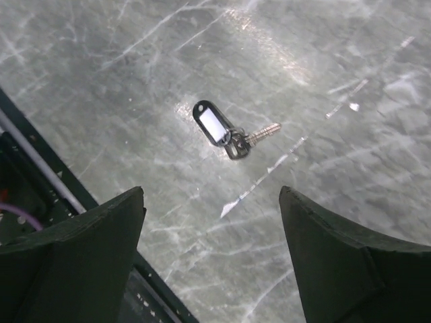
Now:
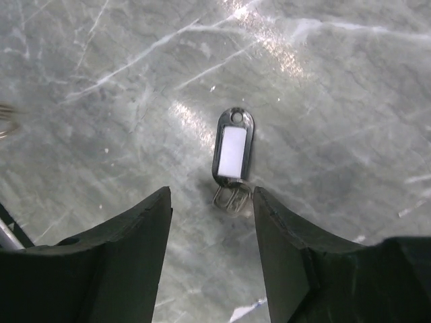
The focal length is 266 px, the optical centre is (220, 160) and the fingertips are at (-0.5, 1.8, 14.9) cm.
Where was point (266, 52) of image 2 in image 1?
[232, 18]
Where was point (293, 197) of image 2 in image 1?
[256, 114]
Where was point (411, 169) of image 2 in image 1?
[330, 84]
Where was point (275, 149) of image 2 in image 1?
[242, 82]
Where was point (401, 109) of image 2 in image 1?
[319, 44]
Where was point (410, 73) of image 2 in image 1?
[322, 20]
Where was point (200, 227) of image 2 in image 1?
[196, 146]
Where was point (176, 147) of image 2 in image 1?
[177, 90]
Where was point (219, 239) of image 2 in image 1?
[210, 153]
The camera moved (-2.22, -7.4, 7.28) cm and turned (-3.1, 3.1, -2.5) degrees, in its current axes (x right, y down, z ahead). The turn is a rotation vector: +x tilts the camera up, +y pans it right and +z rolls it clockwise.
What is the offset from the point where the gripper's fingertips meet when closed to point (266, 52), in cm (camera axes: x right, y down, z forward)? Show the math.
Match in image 1: (232, 18)
Lens distortion: small
Corrected for the turn = (232, 18) rotated by (3.1, -3.1, 2.5) degrees = (224, 0)
Disparity in y = 0 − 52 = -52 px
Pixels from centre = 0 − 160 = -160 px
Depth = (focal length × move down − pixels from centre × move ahead) / disparity = (266 × (-7.4) − (-160) × 7.28) / (-52) = (-1968.4 − (-1164.8)) / (-52) = -803.6 / (-52) = 15.5 cm
Right of the camera = (x − centre x) × depth / focal length = (266 − 220) × 15.5 / 266 = 2.7 cm
Down from the camera = (y − centre y) × depth / focal length = (52 − 160) × 15.5 / 266 = -6.3 cm
Offset = (right, down, depth) − fingertips = (2.7, -6.3, 15.5) − (-0.5, 1.8, 14.9) = (3.2, -8.1, 0.6) cm
Would closing now pinch that exact spot? no
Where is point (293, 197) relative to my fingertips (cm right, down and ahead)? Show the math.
Match in image 1: (256, 114)
Lens distortion: small
Corrected for the turn = (256, 114) rotated by (3.1, -3.1, 2.5) degrees = (244, 101)
Disparity in y = 101 − 197 = -96 px
Pixels from centre = 101 − 160 = -59 px
Depth = (focal length × move down − pixels from centre × move ahead) / disparity = (266 × (-7.4) − (-59) × 7.28) / (-96) = (-1968.4 − (-429.52)) / (-96) = -1538.88 / (-96) = 16.0 cm
Right of the camera = (x − centre x) × depth / focal length = (293 − 220) × 16.0 / 266 = 4.4 cm
Down from the camera = (y − centre y) × depth / focal length = (197 − 160) × 16.0 / 266 = 2.2 cm
Offset = (right, down, depth) − fingertips = (4.4, 2.2, 16.0) − (-0.5, 1.8, 14.9) = (4.9, 0.4, 1.1) cm
Would closing now pinch that exact spot? maybe
